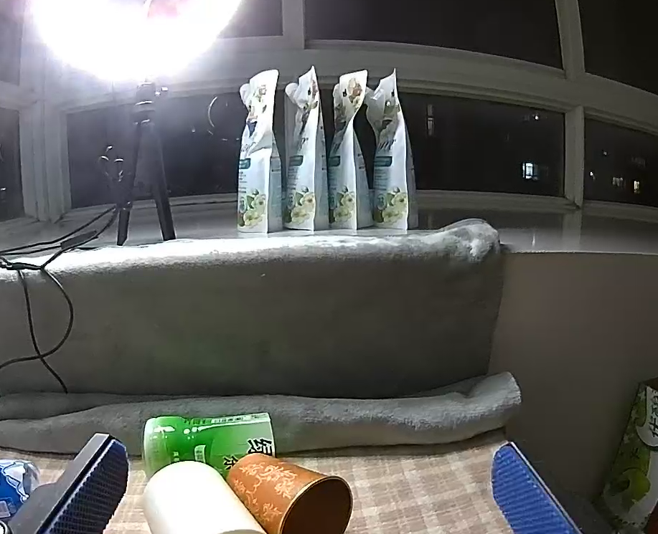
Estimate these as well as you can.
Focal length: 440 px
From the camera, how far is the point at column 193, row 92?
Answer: Approximately 111cm.
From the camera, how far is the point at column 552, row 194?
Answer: Approximately 132cm.
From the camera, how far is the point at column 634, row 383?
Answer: Approximately 53cm.
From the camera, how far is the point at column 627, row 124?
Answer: Approximately 126cm.
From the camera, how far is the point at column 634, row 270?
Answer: Approximately 49cm.
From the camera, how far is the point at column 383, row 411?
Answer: Approximately 42cm.
